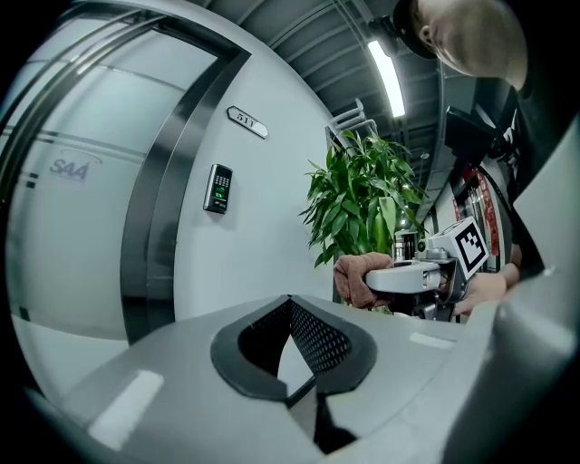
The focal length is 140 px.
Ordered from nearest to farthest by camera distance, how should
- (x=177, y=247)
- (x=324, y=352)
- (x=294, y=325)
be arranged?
1. (x=324, y=352)
2. (x=294, y=325)
3. (x=177, y=247)

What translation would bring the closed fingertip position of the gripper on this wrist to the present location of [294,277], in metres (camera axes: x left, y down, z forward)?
(-0.011, 0.214, 0.641)

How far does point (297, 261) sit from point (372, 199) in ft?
1.70

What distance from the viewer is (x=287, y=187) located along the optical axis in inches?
31.18

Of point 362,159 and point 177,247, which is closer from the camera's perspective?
point 177,247

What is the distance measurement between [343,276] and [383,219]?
0.36 metres

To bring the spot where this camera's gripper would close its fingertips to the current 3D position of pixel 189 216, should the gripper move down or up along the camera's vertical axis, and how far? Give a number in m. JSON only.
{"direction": "up", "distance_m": 0.104}

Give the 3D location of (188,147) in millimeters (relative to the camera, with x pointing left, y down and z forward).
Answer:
(360, -296, 373)

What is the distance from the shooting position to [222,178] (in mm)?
470

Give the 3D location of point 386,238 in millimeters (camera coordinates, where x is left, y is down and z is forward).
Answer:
(-337, 28, 424)

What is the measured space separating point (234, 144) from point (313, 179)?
0.45 metres

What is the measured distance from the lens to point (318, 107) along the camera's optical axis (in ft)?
4.73

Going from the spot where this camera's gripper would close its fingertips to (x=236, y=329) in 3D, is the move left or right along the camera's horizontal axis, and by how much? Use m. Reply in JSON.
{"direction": "left", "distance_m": 0.036}

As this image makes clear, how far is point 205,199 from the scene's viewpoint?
0.44 meters

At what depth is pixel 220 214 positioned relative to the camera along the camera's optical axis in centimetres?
49.1

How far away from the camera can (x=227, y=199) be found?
47.8 centimetres

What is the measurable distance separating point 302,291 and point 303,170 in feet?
2.68

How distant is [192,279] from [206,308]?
4.57 inches

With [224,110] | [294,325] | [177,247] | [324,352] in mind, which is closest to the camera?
[324,352]

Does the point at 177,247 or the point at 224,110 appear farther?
the point at 224,110

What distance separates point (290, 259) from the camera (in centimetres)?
74.6

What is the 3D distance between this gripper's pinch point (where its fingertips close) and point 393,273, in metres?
0.13

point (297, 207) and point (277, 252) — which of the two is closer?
point (277, 252)

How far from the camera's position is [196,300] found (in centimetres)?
38.1

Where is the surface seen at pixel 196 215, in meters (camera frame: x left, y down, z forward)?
(0.331, -0.054, 0.422)

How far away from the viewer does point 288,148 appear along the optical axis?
84.7cm

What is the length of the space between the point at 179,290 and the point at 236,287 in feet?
0.69
